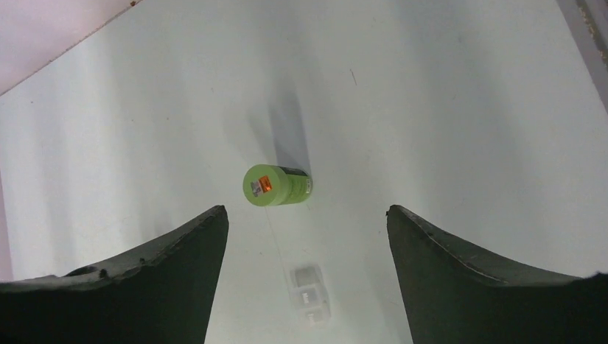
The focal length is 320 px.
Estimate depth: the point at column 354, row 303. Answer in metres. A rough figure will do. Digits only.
0.42
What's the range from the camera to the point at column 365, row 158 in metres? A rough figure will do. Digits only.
0.43
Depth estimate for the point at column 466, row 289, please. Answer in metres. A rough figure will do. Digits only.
0.07
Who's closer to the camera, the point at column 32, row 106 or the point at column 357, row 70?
point at column 357, row 70
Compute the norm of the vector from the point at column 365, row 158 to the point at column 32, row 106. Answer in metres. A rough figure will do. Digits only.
0.77
